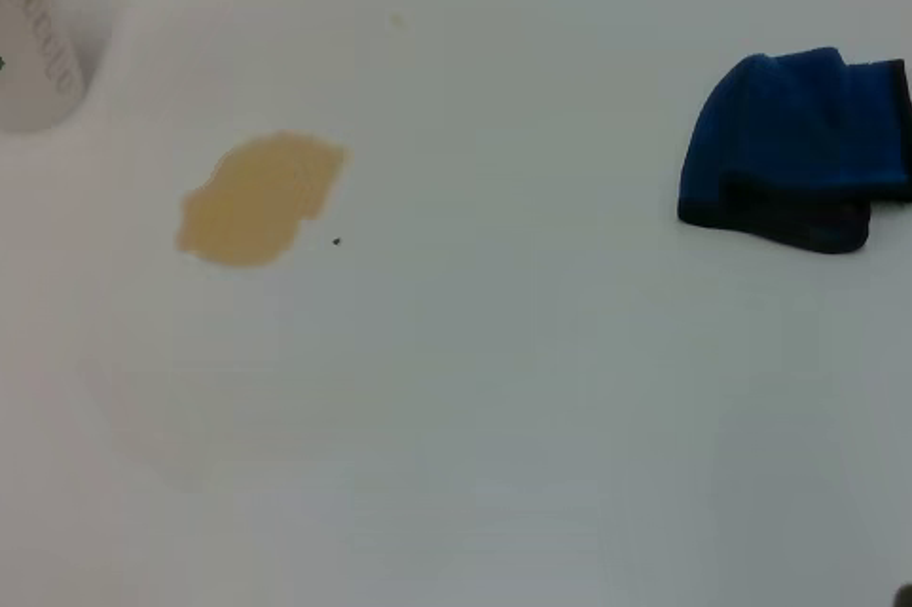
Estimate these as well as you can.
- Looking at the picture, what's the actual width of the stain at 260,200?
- approximately 0.096 metres
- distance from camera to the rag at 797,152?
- approximately 0.608 metres
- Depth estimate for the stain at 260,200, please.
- approximately 0.623 metres
